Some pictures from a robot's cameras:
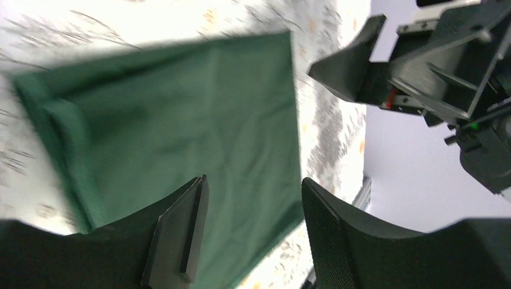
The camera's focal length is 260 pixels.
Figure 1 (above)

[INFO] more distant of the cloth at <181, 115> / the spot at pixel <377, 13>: the spot at pixel <377, 13>
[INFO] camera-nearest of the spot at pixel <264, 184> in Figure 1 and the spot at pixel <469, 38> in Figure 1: the spot at pixel <469, 38> in Figure 1
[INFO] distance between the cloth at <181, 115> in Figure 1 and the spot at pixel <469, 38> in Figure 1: 224 mm
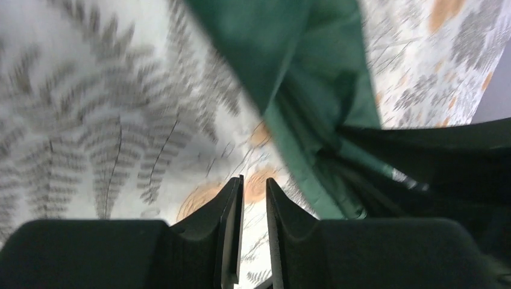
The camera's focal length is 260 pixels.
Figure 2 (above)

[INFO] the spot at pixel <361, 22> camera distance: 179 mm
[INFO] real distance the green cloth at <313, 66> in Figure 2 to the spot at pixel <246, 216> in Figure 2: 111 mm
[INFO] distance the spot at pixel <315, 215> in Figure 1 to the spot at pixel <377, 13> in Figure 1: 582 mm
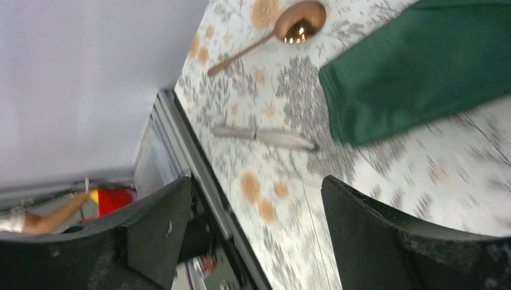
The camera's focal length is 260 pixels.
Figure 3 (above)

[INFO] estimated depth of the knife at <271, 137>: 310 mm
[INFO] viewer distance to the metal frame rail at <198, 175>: 442 mm
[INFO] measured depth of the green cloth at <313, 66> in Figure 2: 161 mm
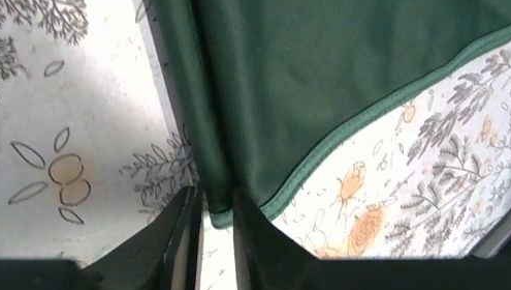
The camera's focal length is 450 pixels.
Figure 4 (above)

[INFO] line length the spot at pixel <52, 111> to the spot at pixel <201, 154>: 49 mm
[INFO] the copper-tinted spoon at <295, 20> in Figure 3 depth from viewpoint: 260 mm
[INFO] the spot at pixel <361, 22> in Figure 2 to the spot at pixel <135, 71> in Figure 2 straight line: 154 mm
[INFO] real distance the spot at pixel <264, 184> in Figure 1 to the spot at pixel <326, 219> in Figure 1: 204 mm
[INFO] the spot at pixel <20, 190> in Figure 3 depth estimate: 560 mm
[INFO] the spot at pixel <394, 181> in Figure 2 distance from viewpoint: 148 mm
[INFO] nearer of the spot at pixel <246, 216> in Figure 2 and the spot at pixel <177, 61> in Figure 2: the spot at pixel <177, 61> in Figure 2
